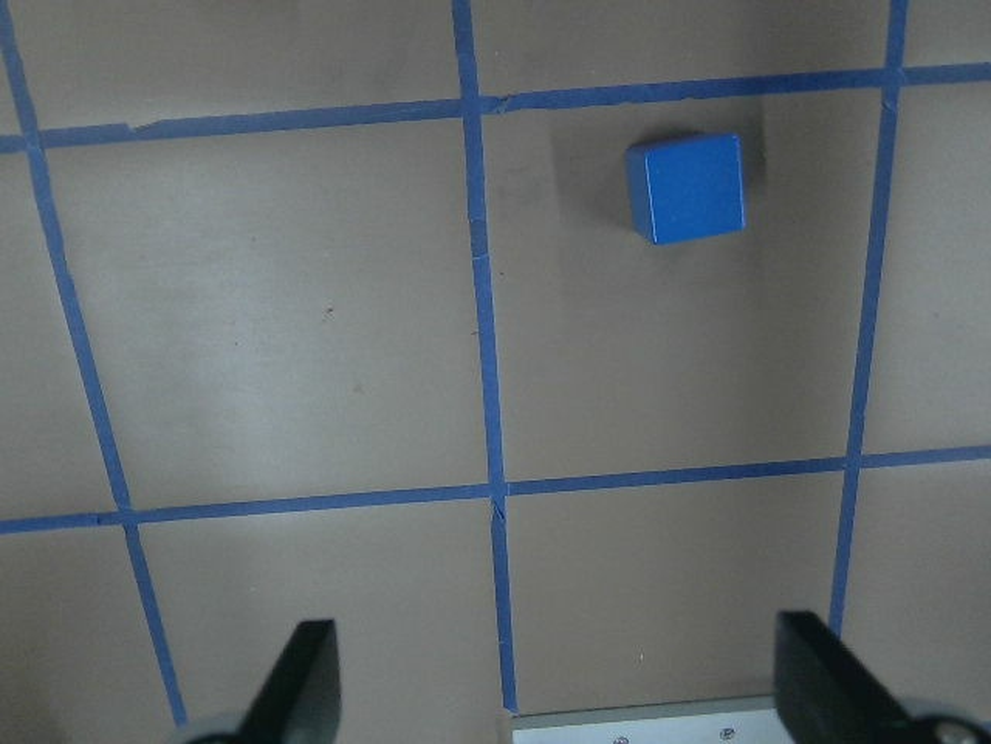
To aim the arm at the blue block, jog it 82 millimeters right and 133 millimeters up.
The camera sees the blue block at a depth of 366 millimeters.
